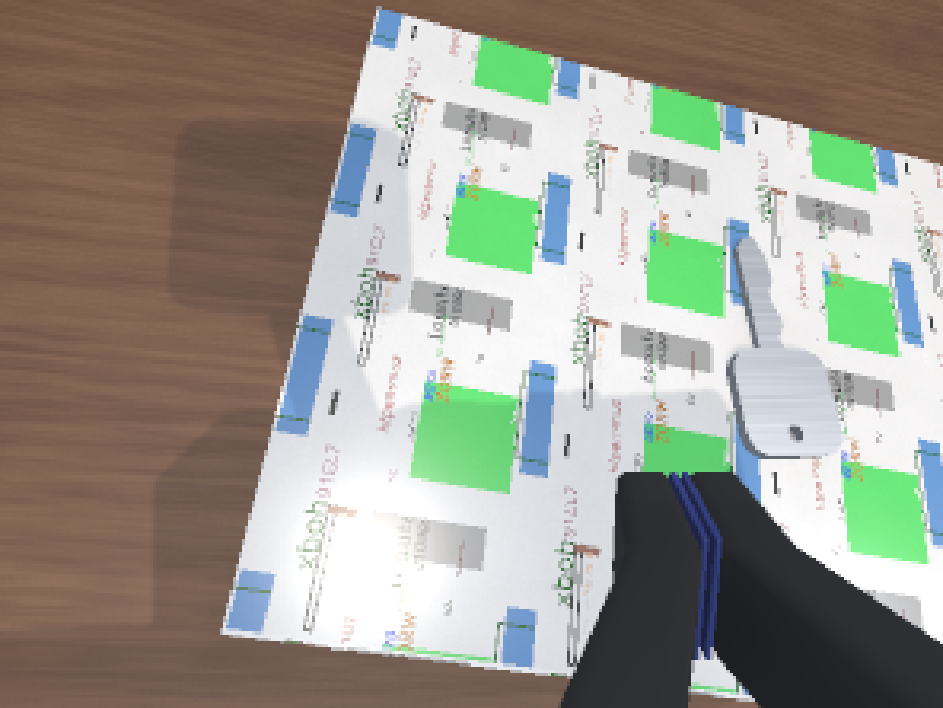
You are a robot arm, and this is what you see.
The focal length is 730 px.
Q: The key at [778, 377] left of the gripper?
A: no
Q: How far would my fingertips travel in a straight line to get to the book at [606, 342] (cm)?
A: 6.8 cm
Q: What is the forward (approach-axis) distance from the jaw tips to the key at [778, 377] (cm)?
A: 6.9 cm
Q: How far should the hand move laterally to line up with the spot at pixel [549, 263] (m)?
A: 0.013 m to the left
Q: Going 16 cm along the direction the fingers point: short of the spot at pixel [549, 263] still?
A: no
